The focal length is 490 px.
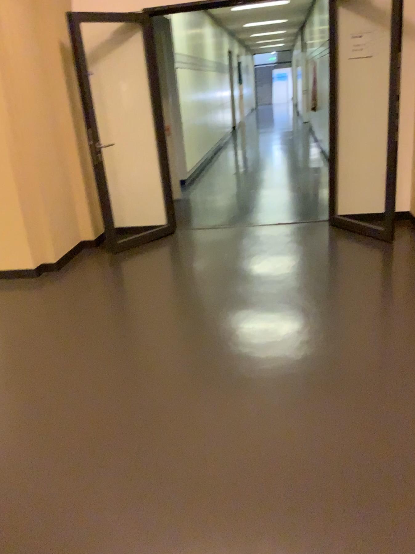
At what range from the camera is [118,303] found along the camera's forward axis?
12.4 ft

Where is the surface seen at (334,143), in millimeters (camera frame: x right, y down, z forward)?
(1249, -1318, 4872)

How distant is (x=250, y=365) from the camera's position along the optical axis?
9.11 ft

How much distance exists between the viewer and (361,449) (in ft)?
6.88

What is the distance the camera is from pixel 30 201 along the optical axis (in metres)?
4.27

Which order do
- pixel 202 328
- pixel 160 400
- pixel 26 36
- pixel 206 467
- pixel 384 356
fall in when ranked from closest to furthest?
pixel 206 467 → pixel 160 400 → pixel 384 356 → pixel 202 328 → pixel 26 36

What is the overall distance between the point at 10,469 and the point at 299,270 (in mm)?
2615

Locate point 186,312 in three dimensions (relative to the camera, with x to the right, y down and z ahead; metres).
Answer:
(-0.15, 0.25, 3.50)

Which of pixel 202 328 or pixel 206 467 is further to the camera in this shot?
pixel 202 328

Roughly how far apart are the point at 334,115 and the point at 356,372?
3.03 m

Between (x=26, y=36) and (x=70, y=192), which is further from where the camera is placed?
(x=70, y=192)

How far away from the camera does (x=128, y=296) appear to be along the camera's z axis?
3882mm

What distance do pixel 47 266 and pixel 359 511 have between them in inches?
142

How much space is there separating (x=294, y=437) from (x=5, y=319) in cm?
244

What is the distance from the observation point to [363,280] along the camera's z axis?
373 centimetres

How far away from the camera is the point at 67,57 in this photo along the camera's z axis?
4.62m

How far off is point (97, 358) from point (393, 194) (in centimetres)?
290

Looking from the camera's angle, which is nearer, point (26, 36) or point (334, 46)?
point (26, 36)

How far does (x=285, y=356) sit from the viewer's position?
9.29ft

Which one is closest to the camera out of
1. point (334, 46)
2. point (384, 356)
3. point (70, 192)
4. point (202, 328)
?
point (384, 356)

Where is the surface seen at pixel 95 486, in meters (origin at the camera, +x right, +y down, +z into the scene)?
(-0.46, 0.85, 2.03)

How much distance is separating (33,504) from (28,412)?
2.18 feet

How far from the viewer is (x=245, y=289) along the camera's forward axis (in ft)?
12.4
